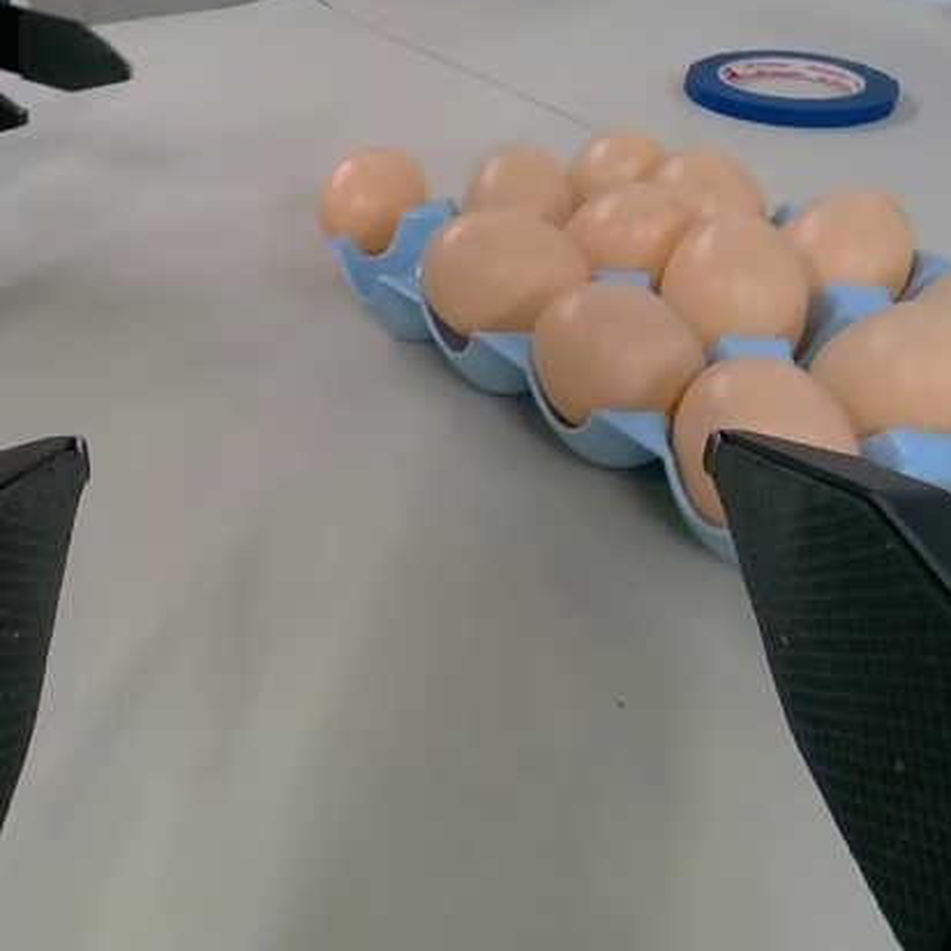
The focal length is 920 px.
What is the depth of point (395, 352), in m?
0.320
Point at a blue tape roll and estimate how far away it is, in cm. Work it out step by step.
Pixel: (716, 79)
Endpoints: (686, 88), (899, 88)
Size in the image = 899 − 686 = 213 px
True size ≈ 11.9 cm
Distance = focal length × true size ÷ size in the image = 920 × 11.9 ÷ 213 = 51.4 cm
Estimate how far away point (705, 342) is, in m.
0.264
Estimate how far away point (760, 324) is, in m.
0.261
